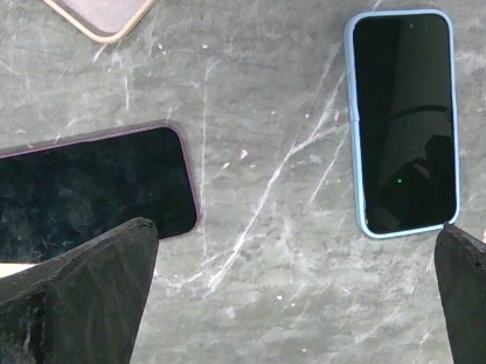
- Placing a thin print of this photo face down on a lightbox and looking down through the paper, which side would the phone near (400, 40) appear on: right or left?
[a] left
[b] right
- [a] left
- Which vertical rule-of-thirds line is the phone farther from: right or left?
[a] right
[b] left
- [b] left
